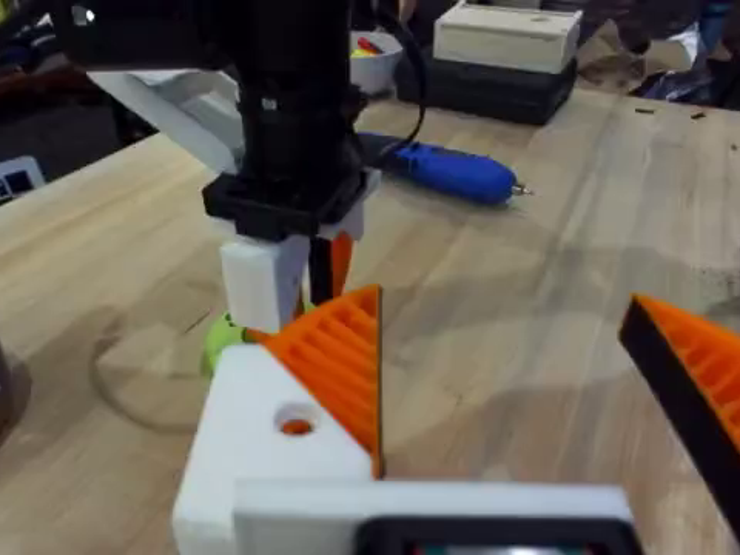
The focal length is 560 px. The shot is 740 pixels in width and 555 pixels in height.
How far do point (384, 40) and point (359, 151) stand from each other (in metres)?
0.659

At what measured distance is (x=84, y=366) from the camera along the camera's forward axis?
40.6 centimetres

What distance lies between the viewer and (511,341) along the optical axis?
1.394 feet

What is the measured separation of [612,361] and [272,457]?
0.346 m

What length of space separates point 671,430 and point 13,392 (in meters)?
0.439

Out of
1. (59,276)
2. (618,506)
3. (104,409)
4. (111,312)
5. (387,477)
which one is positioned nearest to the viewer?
(618,506)

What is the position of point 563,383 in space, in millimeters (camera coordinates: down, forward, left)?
(73, 390, -134)

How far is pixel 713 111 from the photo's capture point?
0.816 meters

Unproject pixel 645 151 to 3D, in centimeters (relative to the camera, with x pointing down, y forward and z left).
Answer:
(-15.6, 70.1, -34.1)

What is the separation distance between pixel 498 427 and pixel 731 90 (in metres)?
1.519

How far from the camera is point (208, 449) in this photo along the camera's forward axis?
0.124 m

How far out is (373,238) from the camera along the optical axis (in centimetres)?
54.4

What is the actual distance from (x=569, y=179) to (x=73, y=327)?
526 millimetres

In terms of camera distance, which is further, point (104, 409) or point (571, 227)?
point (571, 227)

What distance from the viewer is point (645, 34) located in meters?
1.506

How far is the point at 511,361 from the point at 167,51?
29.6 cm

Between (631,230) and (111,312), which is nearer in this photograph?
(111,312)

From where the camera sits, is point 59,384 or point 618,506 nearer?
point 618,506

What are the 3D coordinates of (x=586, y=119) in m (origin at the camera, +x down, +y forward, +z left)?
(-0.223, 0.797, -0.306)

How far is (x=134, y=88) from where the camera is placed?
287mm

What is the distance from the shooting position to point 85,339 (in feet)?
1.407

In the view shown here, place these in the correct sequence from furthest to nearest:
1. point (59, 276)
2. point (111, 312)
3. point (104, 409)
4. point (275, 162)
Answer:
point (59, 276) → point (111, 312) → point (104, 409) → point (275, 162)

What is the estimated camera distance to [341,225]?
32.3 cm
